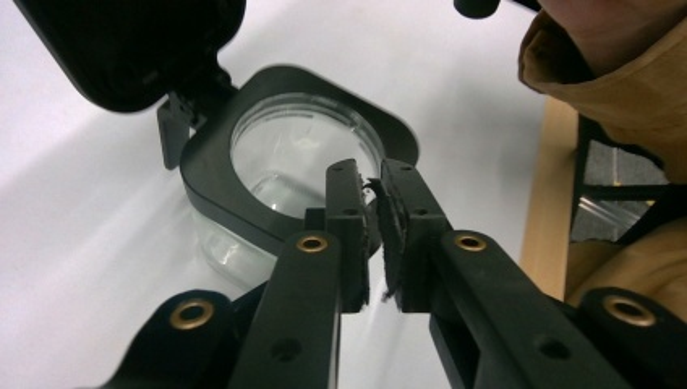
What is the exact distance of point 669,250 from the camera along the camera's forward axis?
26.3cm

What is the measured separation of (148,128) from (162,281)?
0.312 ft

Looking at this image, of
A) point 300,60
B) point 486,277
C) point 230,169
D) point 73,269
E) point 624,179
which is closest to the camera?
point 486,277

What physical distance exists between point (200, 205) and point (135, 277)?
0.083m

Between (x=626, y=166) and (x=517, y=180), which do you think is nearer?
(x=517, y=180)

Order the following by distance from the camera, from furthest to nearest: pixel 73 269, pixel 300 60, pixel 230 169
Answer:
pixel 300 60
pixel 73 269
pixel 230 169

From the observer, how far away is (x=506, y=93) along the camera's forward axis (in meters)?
0.319

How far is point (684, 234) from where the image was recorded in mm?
273

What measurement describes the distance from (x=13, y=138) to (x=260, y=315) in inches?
8.34

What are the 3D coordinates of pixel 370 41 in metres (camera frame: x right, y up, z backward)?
(0.023, 0.135, -0.309)

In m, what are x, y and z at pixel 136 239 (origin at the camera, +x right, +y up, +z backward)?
(-0.103, -0.022, -0.175)

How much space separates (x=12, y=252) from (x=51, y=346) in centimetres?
4.9

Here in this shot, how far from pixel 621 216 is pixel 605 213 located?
0.065m

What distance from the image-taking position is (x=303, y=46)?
0.283 metres

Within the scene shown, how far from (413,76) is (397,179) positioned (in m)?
0.225

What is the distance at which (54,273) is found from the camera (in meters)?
0.158

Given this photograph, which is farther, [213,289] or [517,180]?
[517,180]

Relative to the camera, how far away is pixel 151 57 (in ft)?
0.367

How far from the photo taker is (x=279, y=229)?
0.102m

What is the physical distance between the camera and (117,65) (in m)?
0.103

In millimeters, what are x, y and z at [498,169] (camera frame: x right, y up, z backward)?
(117, 19, -265)

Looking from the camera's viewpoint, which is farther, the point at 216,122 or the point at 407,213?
the point at 216,122

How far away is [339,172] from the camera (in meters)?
0.109
